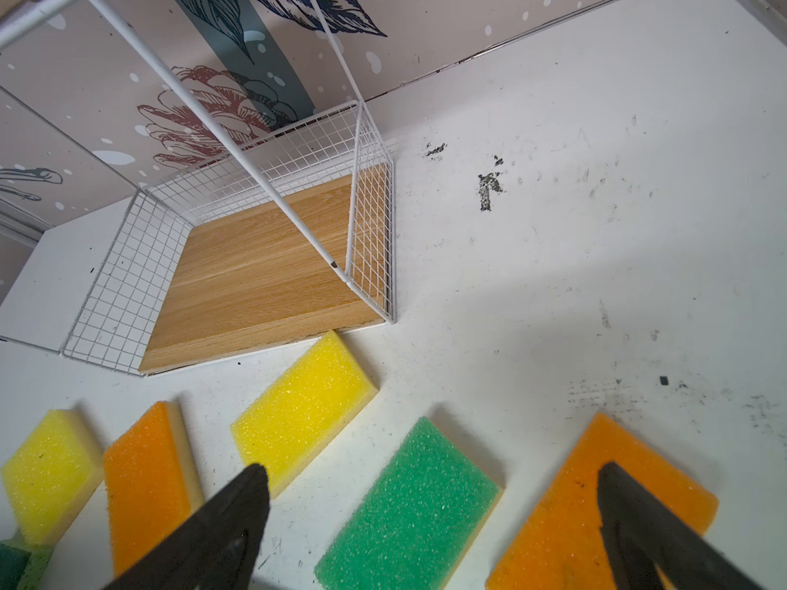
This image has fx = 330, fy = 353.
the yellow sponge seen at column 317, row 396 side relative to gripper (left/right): left
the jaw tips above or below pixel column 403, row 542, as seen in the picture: above
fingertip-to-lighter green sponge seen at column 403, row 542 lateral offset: left 0.7 inches
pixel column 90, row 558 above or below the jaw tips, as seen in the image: below
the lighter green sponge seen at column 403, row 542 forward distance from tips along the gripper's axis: 2.3 inches
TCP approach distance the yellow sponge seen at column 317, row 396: 5.7 inches
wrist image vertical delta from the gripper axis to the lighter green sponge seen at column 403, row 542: down 5.4 inches
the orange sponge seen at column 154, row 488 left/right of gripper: left
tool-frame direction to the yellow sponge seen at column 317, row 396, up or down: down
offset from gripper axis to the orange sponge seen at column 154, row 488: left 9.4 inches, then down 7.3 inches
